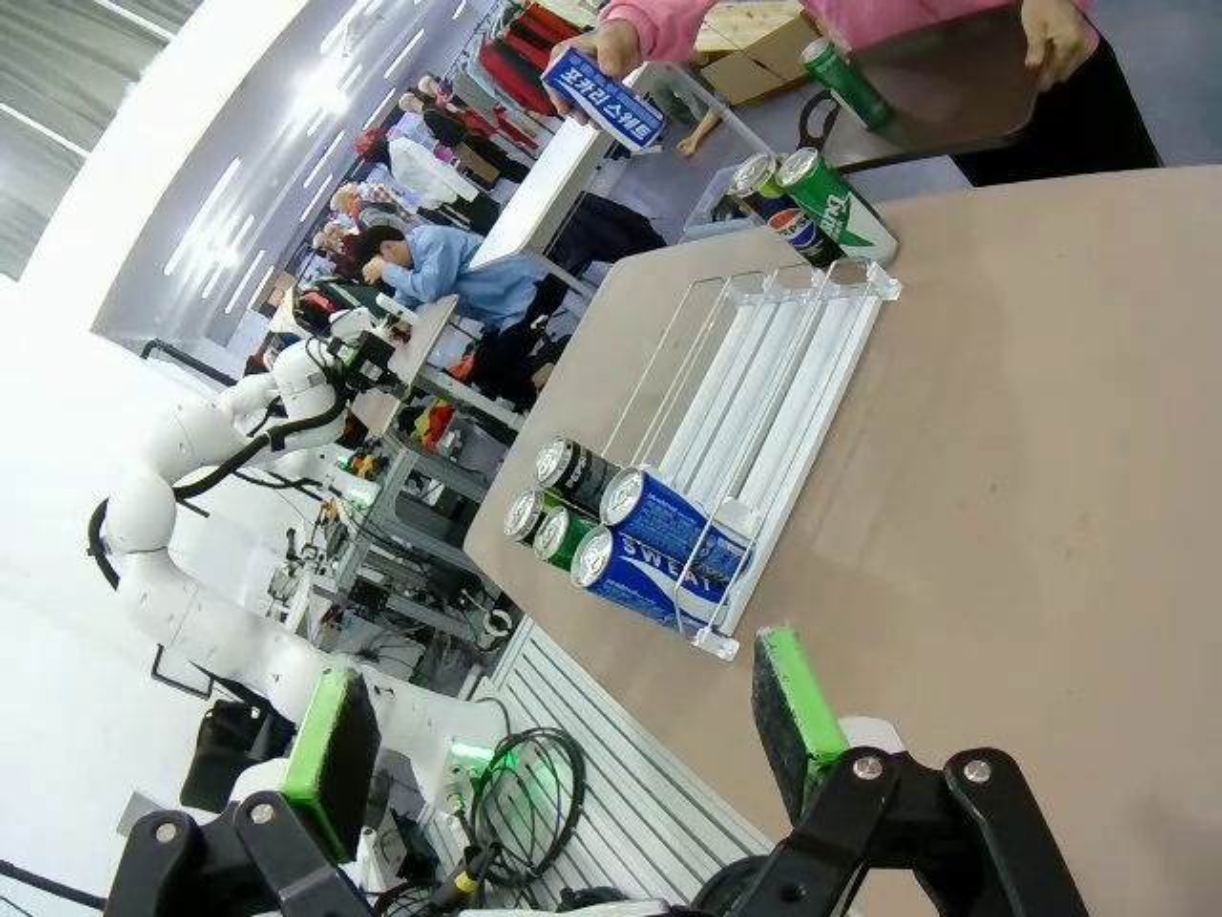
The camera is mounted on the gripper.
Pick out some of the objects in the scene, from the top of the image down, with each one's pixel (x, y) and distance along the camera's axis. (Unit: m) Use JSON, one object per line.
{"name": "cardboard box", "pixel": [768, 65], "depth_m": 2.908}
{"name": "green soda can", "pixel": [806, 176], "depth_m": 0.574}
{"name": "black soda can", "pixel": [753, 184], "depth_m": 0.640}
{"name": "white wire rack", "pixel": [734, 405], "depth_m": 0.726}
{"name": "black soda can", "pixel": [569, 470], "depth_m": 0.665}
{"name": "blue soda can", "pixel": [634, 503], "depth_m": 0.531}
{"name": "green soda can", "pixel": [562, 530], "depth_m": 0.604}
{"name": "blue soda can", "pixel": [606, 562], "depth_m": 0.527}

